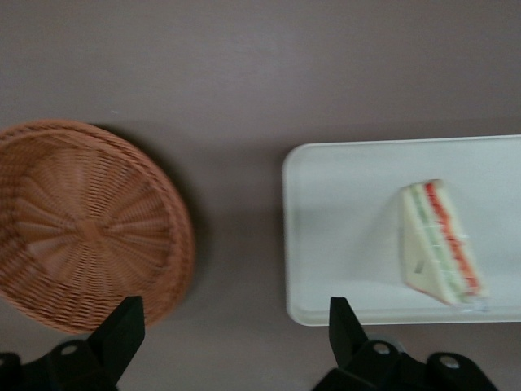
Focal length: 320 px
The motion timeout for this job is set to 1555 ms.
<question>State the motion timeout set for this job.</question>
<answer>1555 ms</answer>
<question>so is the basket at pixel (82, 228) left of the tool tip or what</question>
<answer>yes</answer>
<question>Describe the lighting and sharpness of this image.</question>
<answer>The lighting is dim and soft, and the image is slightly blurry.</answer>
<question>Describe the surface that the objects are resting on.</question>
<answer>The objects rest on a plain, smooth, grayish-brown surface.</answer>
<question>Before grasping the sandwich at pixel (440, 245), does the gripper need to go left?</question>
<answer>no</answer>
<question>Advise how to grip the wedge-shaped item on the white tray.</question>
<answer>Grip it gently by its sides with light force so that it does not get squashed.</answer>
